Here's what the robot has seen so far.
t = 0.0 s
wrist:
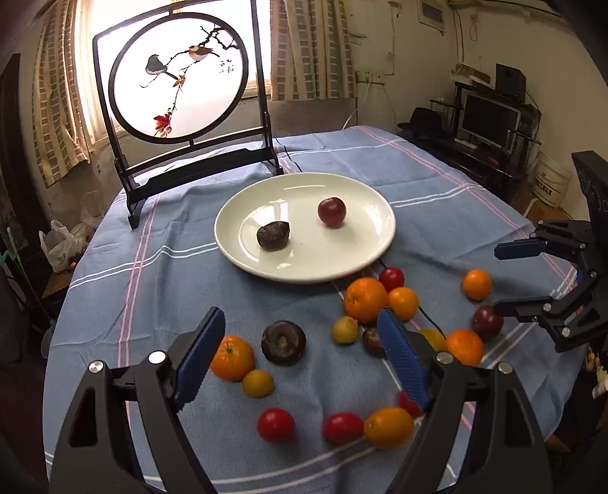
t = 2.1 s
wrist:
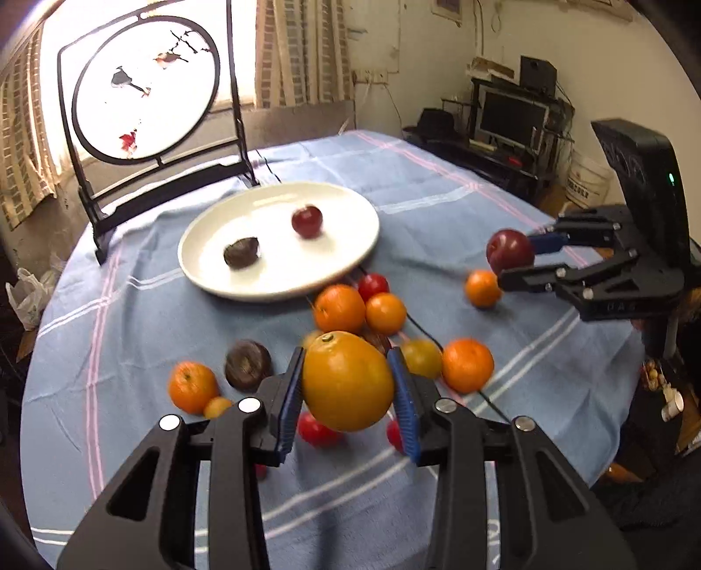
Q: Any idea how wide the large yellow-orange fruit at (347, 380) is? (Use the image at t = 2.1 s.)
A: approx. 35 millimetres
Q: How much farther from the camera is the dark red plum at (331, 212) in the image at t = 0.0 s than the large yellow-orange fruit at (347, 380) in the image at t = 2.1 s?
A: 226 millimetres
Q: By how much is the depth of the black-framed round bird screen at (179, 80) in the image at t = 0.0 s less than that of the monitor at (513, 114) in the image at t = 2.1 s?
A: 697 millimetres
